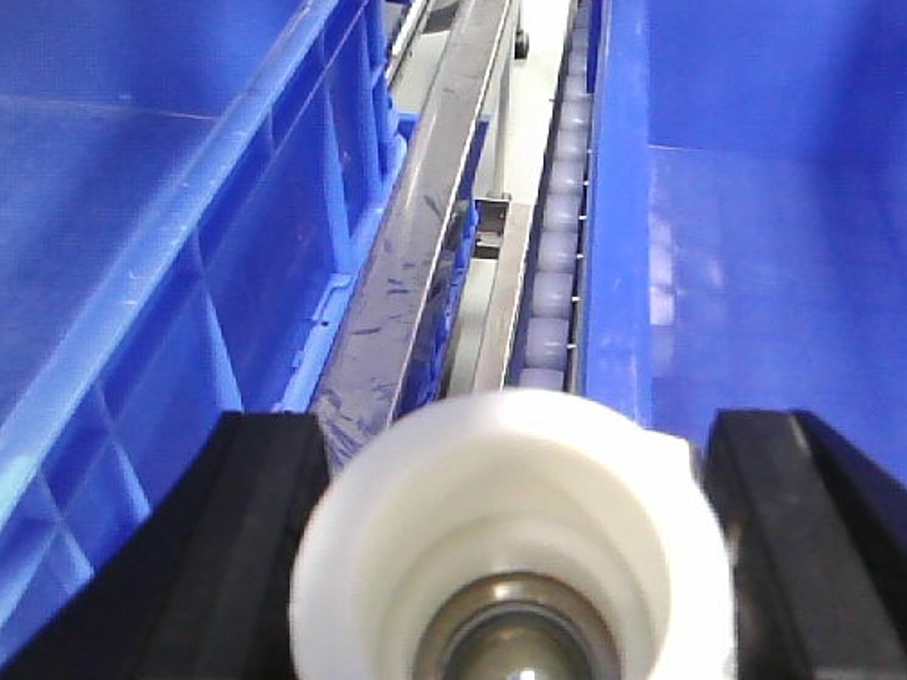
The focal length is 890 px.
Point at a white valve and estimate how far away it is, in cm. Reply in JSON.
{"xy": [477, 513], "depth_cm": 10.3}
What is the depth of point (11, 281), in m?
0.48
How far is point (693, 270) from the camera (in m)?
0.48
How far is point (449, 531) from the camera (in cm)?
10.2
